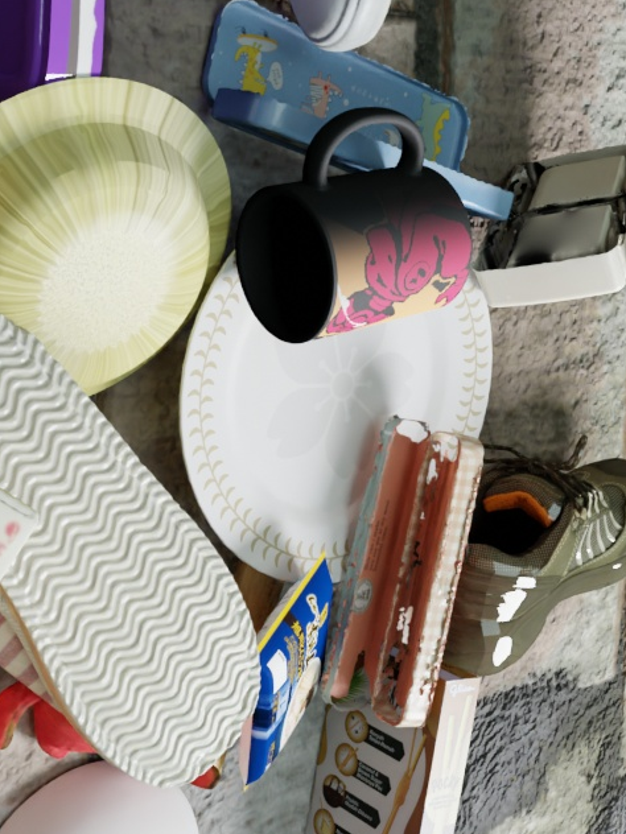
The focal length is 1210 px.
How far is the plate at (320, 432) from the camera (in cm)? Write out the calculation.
Opposite edges: (233, 260), (233, 554)
Physical size ≈ 17.7 cm
Size in pixels = 554 - 260 = 294 px
Depth = focal length · physical size / size in pixels = 1210 · 17.7 / 294 = 72.8 cm
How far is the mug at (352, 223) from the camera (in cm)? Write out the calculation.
Opposite edges: (234, 239), (472, 239)
Physical size ≈ 12.5 cm
Size in pixels = 472 - 234 = 238 px
Depth = focal length · physical size / size in pixels = 1210 · 12.5 / 238 = 63.6 cm
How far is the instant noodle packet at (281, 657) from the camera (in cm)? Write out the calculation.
Opposite edges: (321, 555), (248, 786)
Physical size ≈ 14.3 cm
Size in pixels = √((321 - 248)² + (786 - 555)²) = 242 px
Depth = focal length · physical size / size in pixels = 1210 · 14.3 / 242 = 71.5 cm
